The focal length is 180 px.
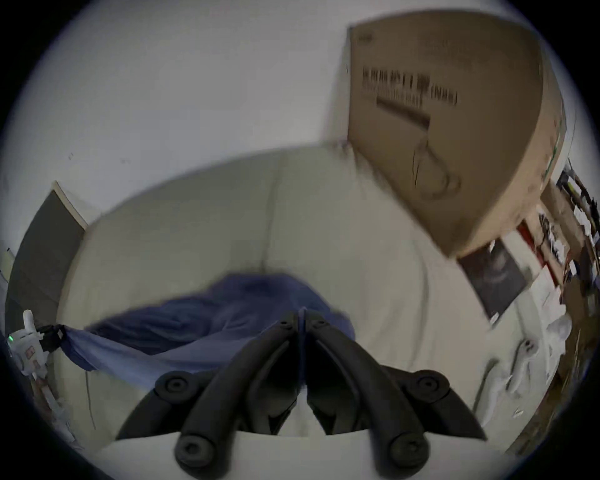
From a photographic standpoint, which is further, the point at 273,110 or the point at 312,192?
the point at 273,110

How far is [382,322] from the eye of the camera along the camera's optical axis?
0.706 ft

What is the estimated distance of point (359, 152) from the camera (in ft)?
1.71

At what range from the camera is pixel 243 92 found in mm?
429

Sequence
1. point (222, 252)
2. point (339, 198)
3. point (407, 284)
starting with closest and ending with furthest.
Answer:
point (407, 284) < point (222, 252) < point (339, 198)

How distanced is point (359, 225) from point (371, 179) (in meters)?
0.17

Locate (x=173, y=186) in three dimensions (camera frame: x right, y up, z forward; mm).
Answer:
(-423, 181, 480)

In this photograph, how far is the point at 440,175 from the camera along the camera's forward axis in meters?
0.26

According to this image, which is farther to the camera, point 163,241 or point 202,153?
point 202,153

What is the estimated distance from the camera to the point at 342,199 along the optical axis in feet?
1.23

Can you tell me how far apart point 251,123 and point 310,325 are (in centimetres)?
65.5

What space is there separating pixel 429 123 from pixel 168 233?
61.8 cm

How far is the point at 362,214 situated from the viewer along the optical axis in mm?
344

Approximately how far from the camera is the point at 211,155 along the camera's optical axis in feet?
1.87

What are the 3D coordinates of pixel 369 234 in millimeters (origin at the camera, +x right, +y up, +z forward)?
(128, 10, 312)

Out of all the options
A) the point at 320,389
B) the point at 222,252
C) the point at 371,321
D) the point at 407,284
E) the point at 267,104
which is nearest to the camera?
the point at 320,389

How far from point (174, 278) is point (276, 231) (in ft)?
0.71

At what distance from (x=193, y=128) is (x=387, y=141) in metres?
0.63

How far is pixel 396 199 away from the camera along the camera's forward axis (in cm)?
37.2

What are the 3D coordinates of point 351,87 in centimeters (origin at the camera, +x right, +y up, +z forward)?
(18.1, 53.9, 45.6)

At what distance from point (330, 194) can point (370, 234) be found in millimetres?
132

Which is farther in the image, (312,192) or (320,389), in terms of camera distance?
(312,192)

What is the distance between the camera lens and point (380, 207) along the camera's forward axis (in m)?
0.35
